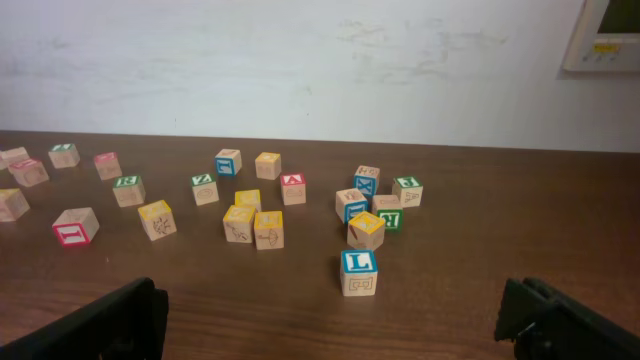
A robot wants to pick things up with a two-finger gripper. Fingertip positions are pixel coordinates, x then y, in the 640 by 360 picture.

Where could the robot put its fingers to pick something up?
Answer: [[271, 199], [312, 189]]

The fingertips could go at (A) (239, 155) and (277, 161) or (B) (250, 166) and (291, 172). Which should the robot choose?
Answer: B

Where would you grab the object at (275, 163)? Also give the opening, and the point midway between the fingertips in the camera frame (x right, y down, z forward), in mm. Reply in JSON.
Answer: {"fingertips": [[253, 168], [287, 170]], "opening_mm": 55, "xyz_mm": [-74, -15, 514]}

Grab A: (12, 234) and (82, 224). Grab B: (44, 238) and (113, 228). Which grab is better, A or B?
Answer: B

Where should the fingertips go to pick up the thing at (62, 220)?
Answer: [[58, 255], [97, 213]]

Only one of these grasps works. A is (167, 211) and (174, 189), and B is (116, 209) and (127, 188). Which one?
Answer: B

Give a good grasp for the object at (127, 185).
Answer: [[111, 212], [150, 183]]

